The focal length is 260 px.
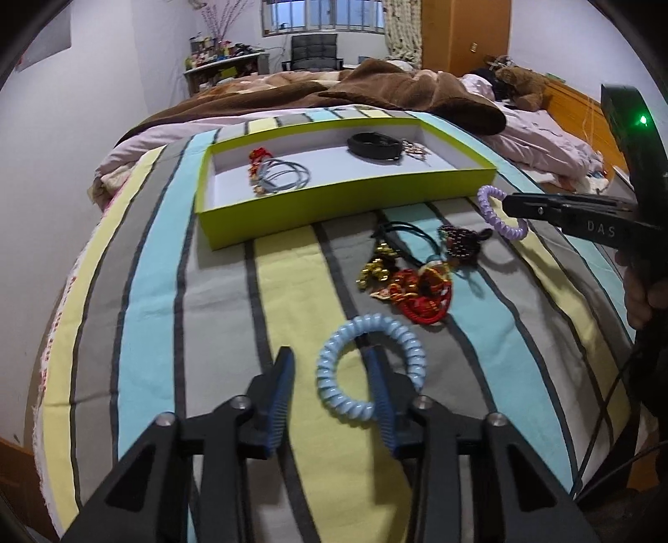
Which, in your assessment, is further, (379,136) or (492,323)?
(379,136)

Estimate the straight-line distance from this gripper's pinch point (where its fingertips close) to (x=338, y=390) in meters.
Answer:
0.02

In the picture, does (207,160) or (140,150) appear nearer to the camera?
(207,160)

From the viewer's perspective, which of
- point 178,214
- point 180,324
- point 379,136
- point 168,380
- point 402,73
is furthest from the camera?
point 402,73

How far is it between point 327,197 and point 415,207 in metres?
0.08

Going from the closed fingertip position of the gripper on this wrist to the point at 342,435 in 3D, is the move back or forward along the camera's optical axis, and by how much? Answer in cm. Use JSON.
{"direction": "back", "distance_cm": 2.8}

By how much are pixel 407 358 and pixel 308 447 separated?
0.210ft

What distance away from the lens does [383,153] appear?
246 mm

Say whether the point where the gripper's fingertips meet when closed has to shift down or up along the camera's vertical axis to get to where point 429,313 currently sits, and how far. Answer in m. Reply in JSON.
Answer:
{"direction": "up", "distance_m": 0.021}

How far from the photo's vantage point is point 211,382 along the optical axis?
11.7 cm

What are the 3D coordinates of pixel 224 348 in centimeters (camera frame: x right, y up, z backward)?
(-5.7, -3.3, -12.9)

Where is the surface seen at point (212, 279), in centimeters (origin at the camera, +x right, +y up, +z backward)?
(-7.7, 0.6, -15.7)

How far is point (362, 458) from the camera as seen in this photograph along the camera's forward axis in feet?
0.31

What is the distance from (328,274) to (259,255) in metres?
0.05

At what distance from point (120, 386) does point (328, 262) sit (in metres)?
0.16

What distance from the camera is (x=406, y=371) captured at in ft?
0.39

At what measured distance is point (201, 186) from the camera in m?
0.18

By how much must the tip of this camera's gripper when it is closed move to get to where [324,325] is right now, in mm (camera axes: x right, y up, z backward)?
(-3, 14, -8)

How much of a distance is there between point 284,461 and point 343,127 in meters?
0.33

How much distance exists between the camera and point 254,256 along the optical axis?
16.9cm

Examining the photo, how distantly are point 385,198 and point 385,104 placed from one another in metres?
0.53

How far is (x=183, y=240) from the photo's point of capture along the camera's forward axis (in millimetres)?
182

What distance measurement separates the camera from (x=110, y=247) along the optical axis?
0.595 ft

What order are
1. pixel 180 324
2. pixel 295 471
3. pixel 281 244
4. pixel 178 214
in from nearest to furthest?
pixel 295 471, pixel 180 324, pixel 281 244, pixel 178 214

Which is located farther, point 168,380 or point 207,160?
point 207,160

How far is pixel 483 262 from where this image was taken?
6.56 inches

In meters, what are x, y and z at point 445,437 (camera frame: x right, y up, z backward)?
(0.034, -0.043, -0.060)
